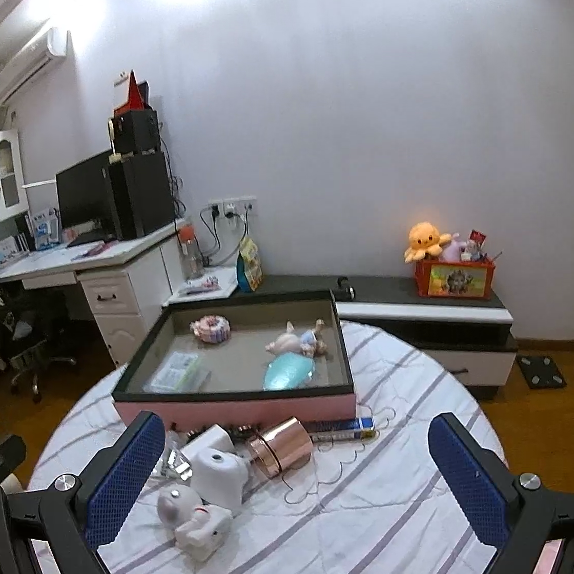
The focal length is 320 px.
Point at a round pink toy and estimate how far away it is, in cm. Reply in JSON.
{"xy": [210, 329], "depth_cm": 48.6}
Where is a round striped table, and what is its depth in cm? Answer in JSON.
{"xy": [351, 539], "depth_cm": 22.1}
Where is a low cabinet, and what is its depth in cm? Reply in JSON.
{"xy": [423, 308], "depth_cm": 115.6}
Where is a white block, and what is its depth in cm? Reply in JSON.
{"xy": [218, 472], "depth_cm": 24.6}
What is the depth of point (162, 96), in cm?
115.9
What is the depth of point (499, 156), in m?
1.031
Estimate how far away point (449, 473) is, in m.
0.086
